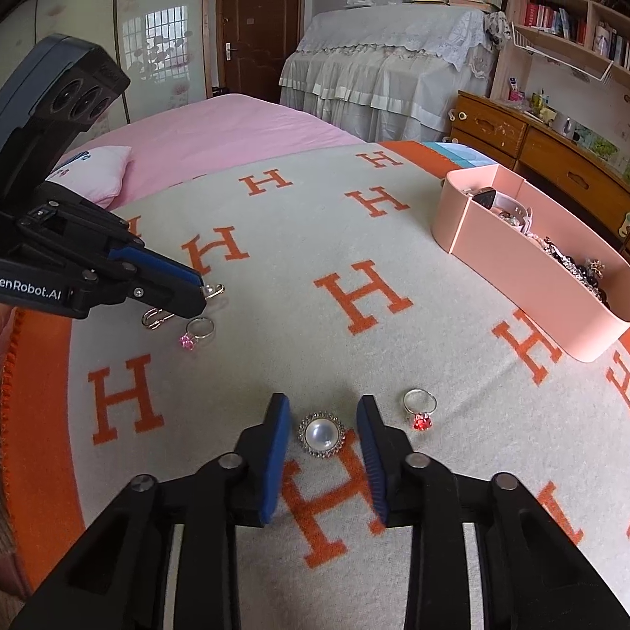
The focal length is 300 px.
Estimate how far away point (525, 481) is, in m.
0.105
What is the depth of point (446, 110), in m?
0.958
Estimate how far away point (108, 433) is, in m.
0.115
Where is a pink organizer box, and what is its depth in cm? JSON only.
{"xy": [526, 276], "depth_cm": 15.7}
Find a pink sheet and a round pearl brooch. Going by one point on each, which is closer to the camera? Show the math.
Pink sheet: pixel (222, 126), depth ≈ 83.5 cm
Round pearl brooch: pixel (322, 432), depth ≈ 12.0 cm
Compare the depths: 12.0 < 83.5
Closer to the camera: round pearl brooch
